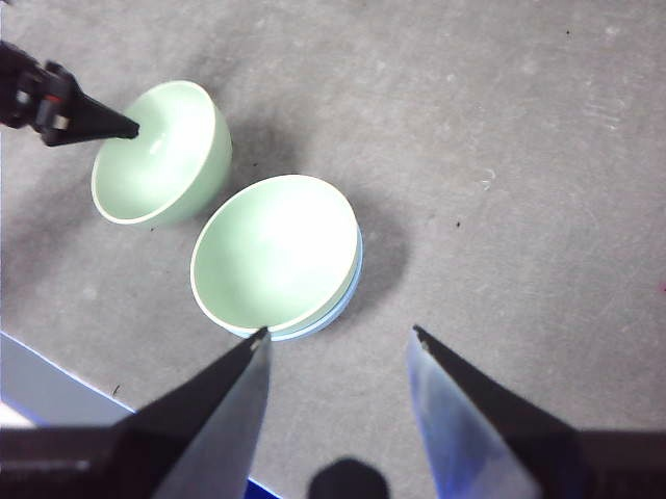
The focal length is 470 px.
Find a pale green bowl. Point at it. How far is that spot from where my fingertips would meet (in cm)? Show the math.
Where the fingertips would meet: pixel (340, 338), depth ~ 13.4 cm
Pale green bowl: pixel (153, 179), depth ~ 46.9 cm
Forward = object depth - fingertip depth = 46.9 - 13.4 = 33.5 cm
Right of the fingertips ~ -18.7 cm
Down from the fingertips ~ -9.4 cm
Distance = sqrt(forward**2 + right**2 + down**2) = sqrt(33.5**2 + (-18.7)**2 + (-9.4)**2) = 39.5 cm
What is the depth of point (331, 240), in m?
0.401
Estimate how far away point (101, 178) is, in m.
0.434
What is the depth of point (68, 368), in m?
0.432
